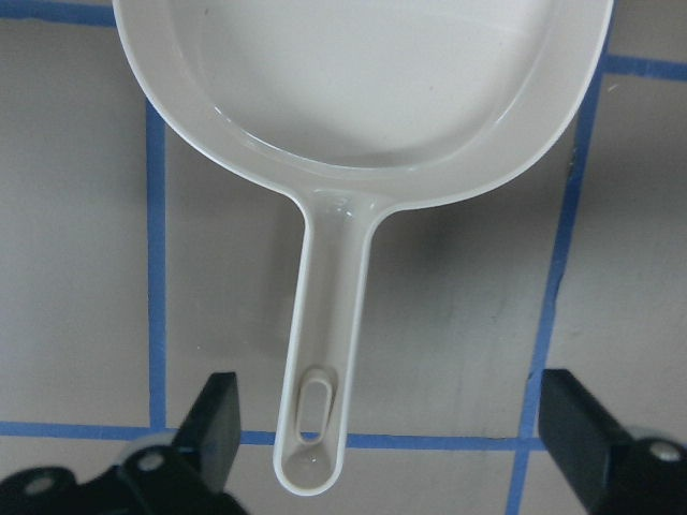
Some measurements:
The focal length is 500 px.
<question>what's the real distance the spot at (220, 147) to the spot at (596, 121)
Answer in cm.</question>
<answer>22.3cm.</answer>
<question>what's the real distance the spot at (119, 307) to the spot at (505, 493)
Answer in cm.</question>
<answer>29.6cm.</answer>
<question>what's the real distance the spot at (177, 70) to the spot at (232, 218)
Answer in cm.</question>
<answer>8.6cm.</answer>
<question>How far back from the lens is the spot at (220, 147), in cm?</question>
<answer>26.2cm.</answer>
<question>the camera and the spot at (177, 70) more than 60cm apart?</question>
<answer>No.</answer>
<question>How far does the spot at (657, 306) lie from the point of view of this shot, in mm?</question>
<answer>338mm.</answer>
